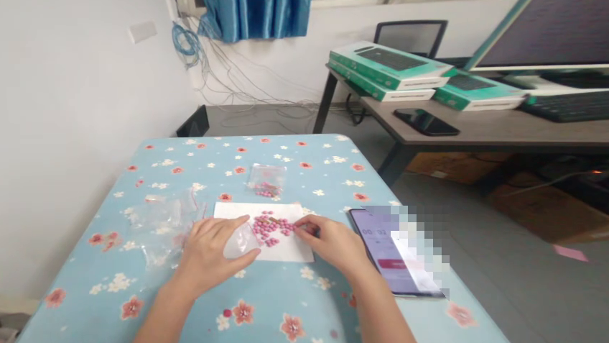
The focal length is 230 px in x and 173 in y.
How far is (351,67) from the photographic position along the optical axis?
932 millimetres

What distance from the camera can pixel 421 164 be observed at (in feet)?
5.227

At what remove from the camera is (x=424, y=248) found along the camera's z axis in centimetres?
46.1

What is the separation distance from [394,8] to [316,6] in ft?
1.872

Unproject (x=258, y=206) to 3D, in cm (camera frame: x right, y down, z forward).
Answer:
(-9.2, 9.3, 47.3)

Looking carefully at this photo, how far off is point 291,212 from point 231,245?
14.4 cm

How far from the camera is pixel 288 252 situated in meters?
0.417

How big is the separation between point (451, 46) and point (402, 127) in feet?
5.680

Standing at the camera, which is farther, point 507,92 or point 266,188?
point 507,92

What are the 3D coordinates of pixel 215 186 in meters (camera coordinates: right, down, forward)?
(-0.191, 0.049, 0.488)

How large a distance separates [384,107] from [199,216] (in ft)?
2.149

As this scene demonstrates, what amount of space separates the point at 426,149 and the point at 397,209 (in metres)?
0.254

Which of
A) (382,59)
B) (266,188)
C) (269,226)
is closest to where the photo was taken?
(269,226)

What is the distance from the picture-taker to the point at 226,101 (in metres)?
2.007

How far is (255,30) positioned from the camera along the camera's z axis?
4.669 ft

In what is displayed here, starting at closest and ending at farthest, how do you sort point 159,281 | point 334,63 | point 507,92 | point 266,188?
point 159,281 < point 266,188 < point 507,92 < point 334,63

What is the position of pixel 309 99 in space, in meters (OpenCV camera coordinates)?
(0.054, -0.912, 2.196)

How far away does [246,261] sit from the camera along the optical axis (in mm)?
340

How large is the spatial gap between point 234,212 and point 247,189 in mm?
75

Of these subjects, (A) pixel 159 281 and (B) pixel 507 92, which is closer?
(A) pixel 159 281

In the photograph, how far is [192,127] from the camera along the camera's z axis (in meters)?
1.268

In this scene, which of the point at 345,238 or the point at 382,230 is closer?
the point at 345,238

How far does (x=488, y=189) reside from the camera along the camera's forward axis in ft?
4.899
